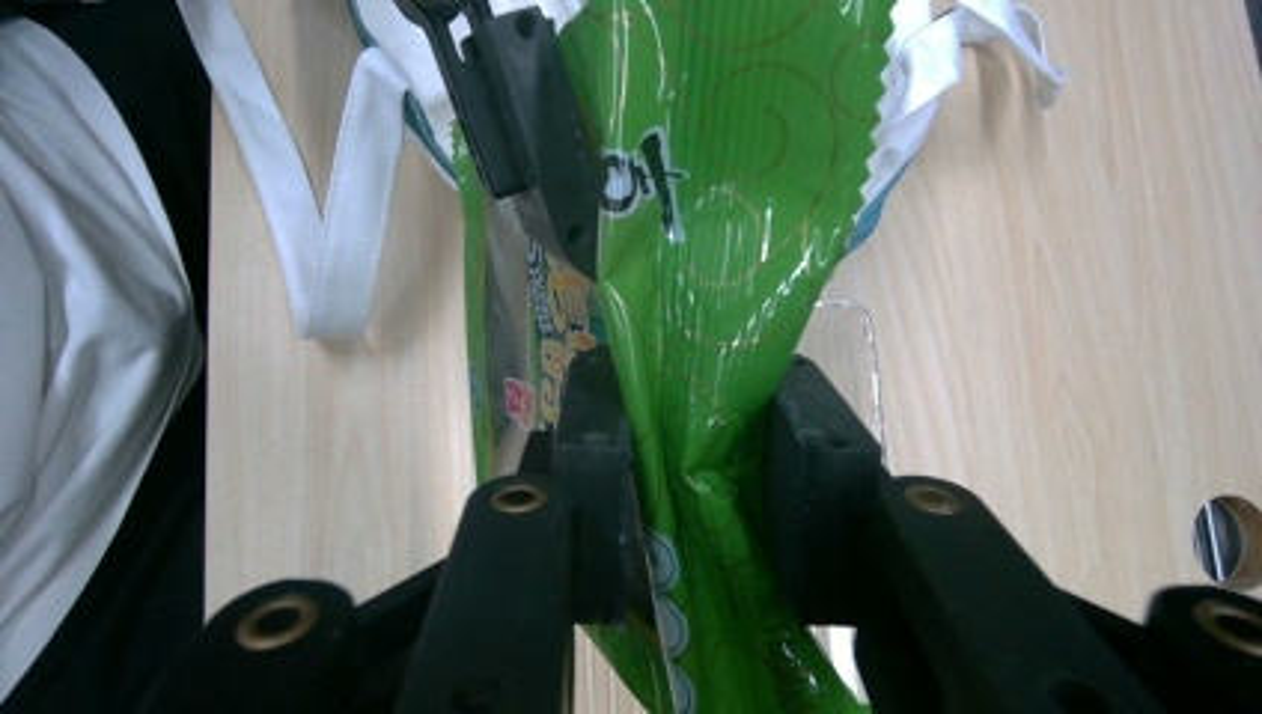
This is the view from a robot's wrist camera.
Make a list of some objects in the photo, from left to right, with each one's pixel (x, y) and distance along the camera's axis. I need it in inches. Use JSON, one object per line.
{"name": "white fabric strap", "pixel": [331, 257], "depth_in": 10.1}
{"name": "white fabric strap", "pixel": [924, 52], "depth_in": 8.9}

